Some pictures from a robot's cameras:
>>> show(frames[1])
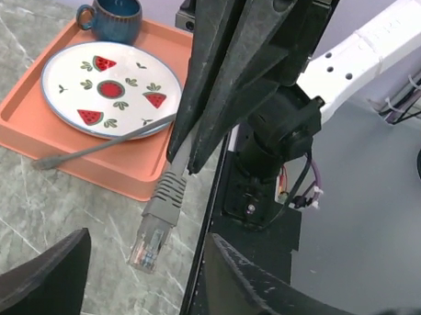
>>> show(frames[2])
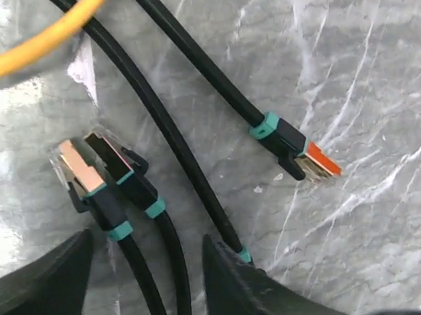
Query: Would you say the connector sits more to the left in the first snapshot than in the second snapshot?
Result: Yes
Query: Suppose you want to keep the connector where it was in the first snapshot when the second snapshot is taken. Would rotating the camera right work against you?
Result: No
